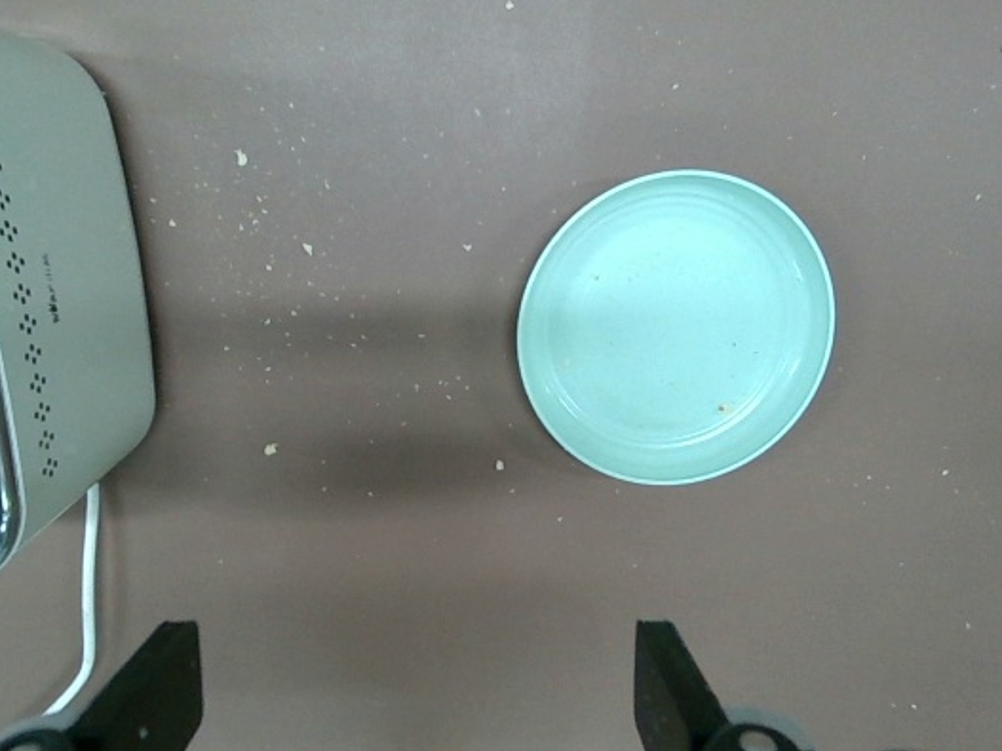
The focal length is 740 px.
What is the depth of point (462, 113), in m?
0.439
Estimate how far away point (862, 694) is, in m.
0.555
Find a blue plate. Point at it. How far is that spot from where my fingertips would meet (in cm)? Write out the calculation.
Where the fingertips would meet: at (420, 636), depth ~ 16.4 cm
Blue plate: at (677, 312), depth ~ 47.1 cm
Forward = object depth - fingertip depth = 47.1 - 16.4 = 30.7 cm
Right of the fingertips ~ 14.5 cm
Down from the fingertips ~ -9.1 cm
Total distance = sqrt(forward**2 + right**2 + down**2) = sqrt(30.7**2 + 14.5**2 + (-9.1)**2) = 35.2 cm
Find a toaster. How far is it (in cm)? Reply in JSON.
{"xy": [0, 345], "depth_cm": 29.3}
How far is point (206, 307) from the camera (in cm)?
46.0
